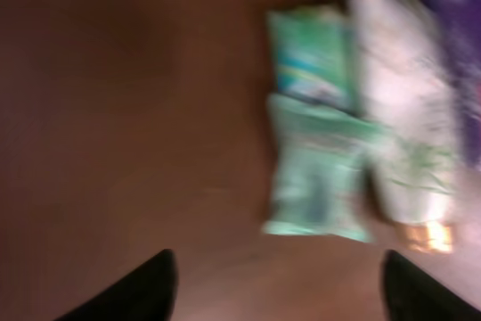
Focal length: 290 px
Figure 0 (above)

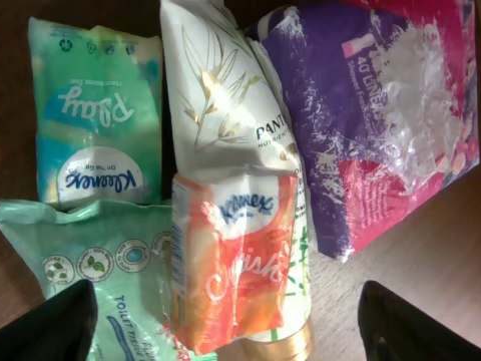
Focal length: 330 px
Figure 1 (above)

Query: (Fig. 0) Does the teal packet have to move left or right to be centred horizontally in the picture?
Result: Left.
